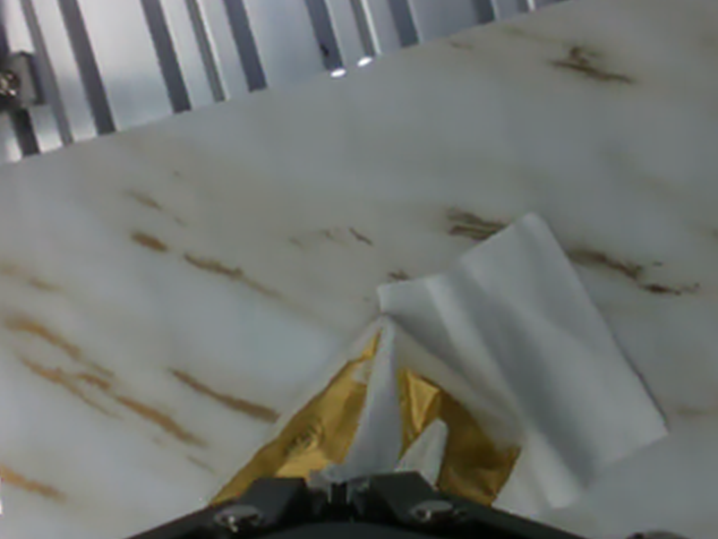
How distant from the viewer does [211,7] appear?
19.67 inches

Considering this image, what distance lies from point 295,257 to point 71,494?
6.50 inches

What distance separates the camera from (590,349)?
1.679 ft

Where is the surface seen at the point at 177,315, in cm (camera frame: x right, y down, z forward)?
(-9.1, 2.3, 51.4)

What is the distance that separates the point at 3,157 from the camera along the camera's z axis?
0.508m

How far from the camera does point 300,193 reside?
0.506 m

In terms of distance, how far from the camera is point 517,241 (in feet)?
1.659

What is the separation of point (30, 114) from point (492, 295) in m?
0.246

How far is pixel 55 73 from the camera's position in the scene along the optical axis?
0.504m

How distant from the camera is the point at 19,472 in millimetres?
523

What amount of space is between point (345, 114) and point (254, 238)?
0.077 meters

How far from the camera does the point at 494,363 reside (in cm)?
50.6

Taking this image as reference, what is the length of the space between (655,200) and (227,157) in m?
0.212

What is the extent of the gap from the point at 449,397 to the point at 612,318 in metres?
0.100

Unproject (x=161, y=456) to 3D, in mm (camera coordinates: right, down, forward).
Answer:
(-99, 94, 521)

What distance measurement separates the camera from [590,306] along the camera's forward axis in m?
0.510

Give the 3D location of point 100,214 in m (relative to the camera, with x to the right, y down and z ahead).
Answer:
(-0.129, -0.028, 0.509)
